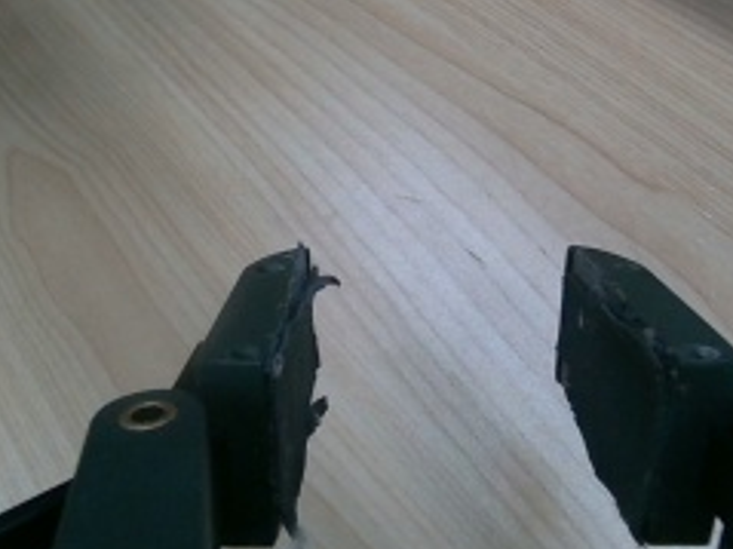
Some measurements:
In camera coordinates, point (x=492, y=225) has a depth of 174 millimeters.
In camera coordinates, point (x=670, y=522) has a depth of 77 millimeters.
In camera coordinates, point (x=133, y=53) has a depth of 226 millimeters.
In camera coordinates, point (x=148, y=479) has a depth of 62 millimeters.
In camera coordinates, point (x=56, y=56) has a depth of 232 millimeters.
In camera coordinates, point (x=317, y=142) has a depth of 196 millimeters.
